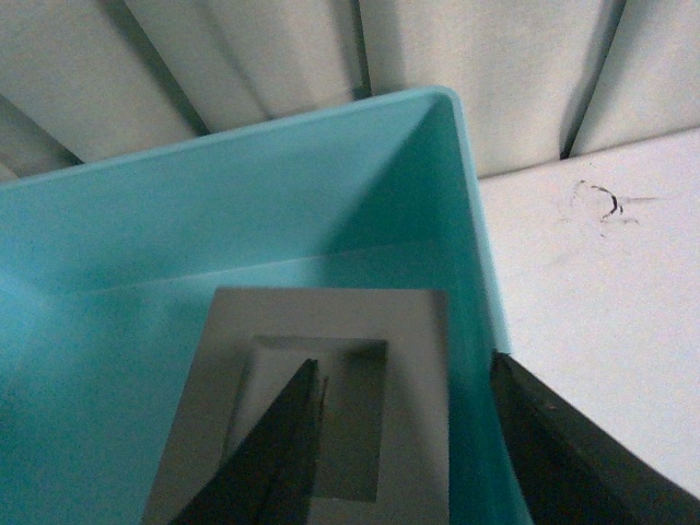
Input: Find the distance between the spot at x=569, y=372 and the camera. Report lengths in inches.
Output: 8.2 in.
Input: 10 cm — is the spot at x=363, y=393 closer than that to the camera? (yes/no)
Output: No.
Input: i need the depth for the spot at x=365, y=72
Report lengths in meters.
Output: Roughly 0.202 m.
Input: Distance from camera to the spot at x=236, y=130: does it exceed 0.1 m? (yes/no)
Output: Yes.
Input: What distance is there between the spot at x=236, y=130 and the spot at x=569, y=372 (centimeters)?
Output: approx 19.6 cm
